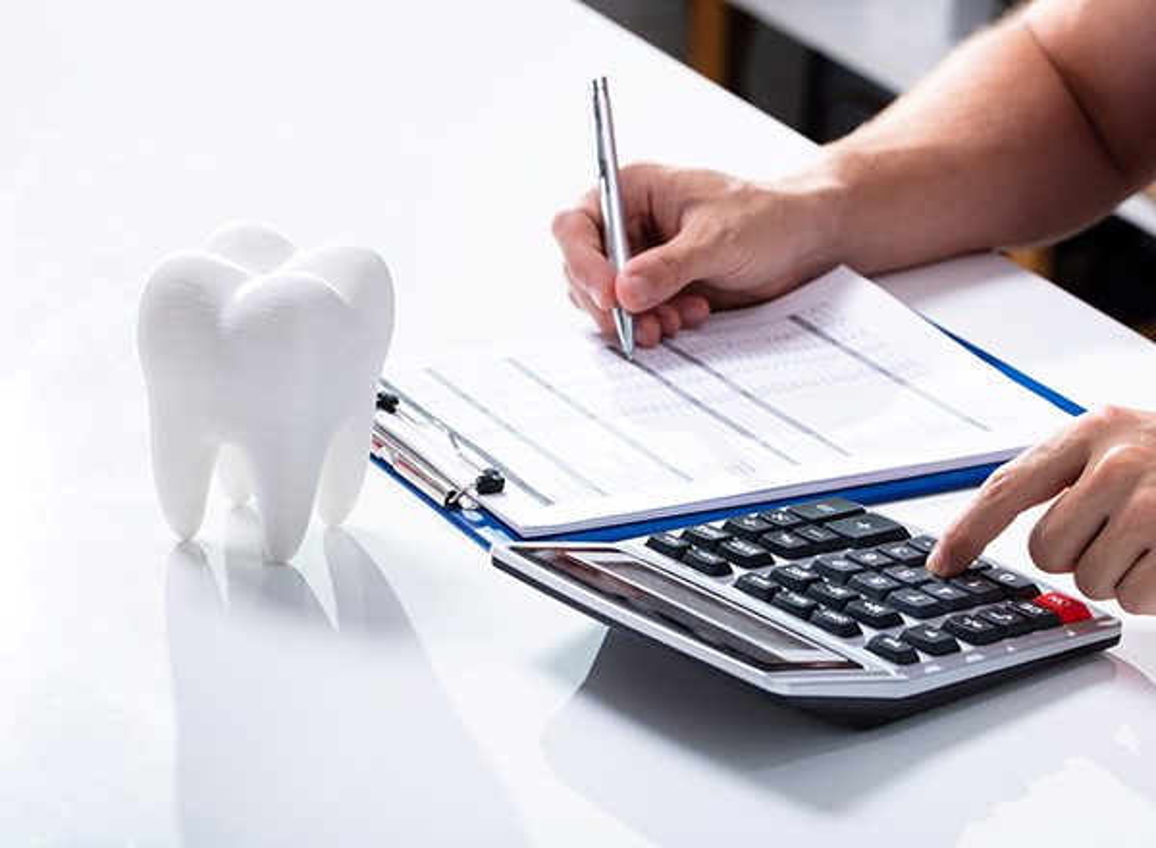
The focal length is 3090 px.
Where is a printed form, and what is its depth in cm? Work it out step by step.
Pixel: (727, 413)
Endpoints: (403, 401), (1062, 413)
Size in pixels = √((1062 − 403)² + (413 − 401)²) = 659 px
Actual size ≈ 28.3 cm
Distance = focal length × actual size ÷ size in pixels = 3090 × 28.3 ÷ 659 = 132.7 cm
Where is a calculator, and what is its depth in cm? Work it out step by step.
Pixel: (821, 608)
Endpoints: (492, 556), (1116, 642)
Size in pixels = √((1116 − 492)² + (642 − 556)²) = 630 px
Actual size ≈ 23.0 cm
Distance = focal length × actual size ÷ size in pixels = 3090 × 23.0 ÷ 630 = 112.8 cm
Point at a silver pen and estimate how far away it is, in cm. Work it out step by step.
Pixel: (611, 201)
Endpoints: (598, 78), (629, 359)
Size in pixels = √((629 − 598)² + (359 − 78)²) = 283 px
Actual size ≈ 13.1 cm
Distance = focal length × actual size ÷ size in pixels = 3090 × 13.1 ÷ 283 = 143.0 cm
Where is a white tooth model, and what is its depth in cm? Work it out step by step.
Pixel: (262, 376)
Endpoints: (266, 554), (274, 234)
Size in pixels = √((274 − 266)² + (554 − 234)²) = 320 px
Actual size ≈ 11.9 cm
Distance = focal length × actual size ÷ size in pixels = 3090 × 11.9 ÷ 320 = 114.9 cm
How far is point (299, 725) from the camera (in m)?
1.085
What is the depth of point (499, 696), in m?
1.110
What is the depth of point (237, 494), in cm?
121.7
